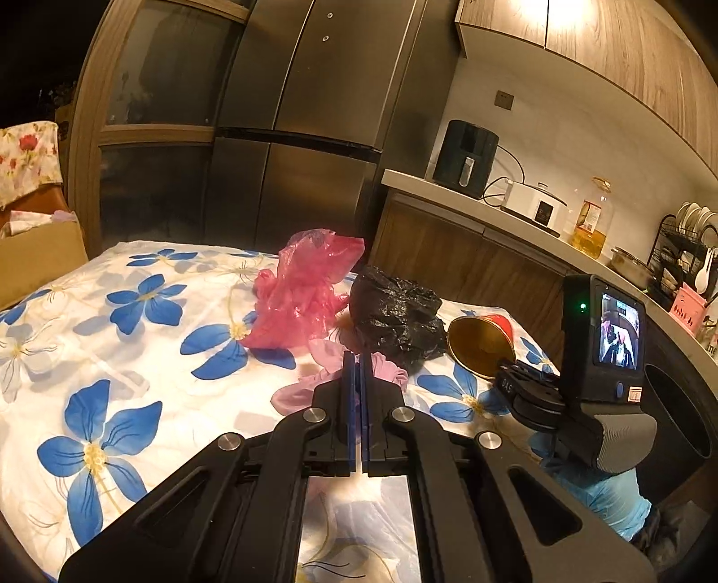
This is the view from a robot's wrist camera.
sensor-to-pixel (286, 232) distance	86.0 cm
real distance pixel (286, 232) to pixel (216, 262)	54.3 cm
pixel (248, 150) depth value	82.5 cm
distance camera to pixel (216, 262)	34.1 cm
